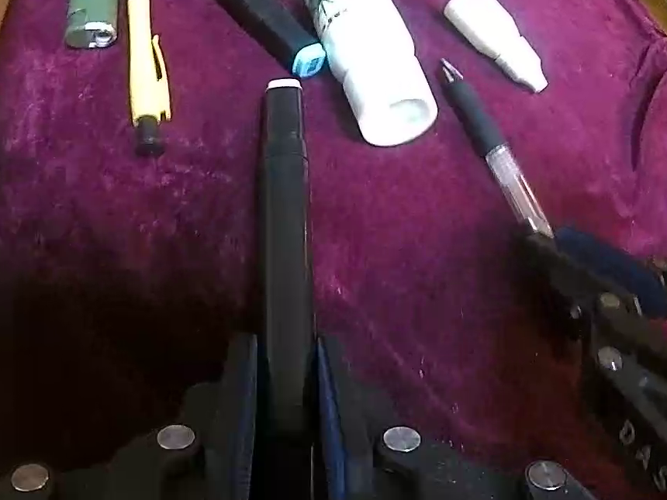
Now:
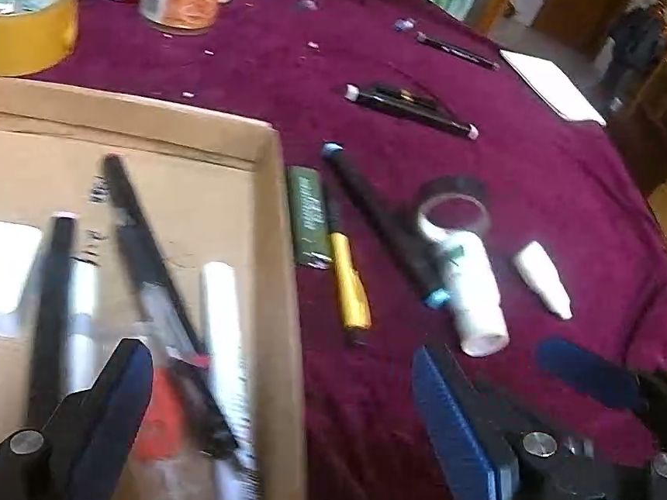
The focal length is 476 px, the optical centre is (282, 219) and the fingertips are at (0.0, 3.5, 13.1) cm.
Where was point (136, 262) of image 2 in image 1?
out of view
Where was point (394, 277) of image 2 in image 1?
[236, 40]
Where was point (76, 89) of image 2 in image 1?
out of view
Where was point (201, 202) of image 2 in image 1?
out of view
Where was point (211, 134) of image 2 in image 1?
out of view
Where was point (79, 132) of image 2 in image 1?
out of view
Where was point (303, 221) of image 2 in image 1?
out of view
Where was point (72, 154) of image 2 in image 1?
out of view
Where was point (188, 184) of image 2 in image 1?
out of view
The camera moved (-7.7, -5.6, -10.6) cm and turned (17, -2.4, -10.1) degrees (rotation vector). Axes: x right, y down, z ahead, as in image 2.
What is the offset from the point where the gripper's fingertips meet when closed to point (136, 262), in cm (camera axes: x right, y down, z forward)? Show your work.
In image 1: out of view, so can't triangulate
Depth by eye ~ 21.5 cm
Right of the camera ~ -6.8 cm
Down from the camera ~ 2.0 cm
From the fingertips = (right, down, depth) - fingertips = (-6.8, 2.0, 21.5) - (0.0, 3.5, 13.1) = (-6.8, -1.5, 8.4) cm
Between the fingers? no
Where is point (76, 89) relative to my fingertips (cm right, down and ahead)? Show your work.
In image 1: out of view, so can't triangulate
Depth by eye ~ 27.1 cm
Right of the camera ~ -12.9 cm
Down from the camera ~ -8.2 cm
From the fingertips = (right, down, depth) - fingertips = (-12.9, -8.2, 27.1) - (0.0, 3.5, 13.1) = (-12.9, -11.7, 14.0) cm
Between the fingers? no
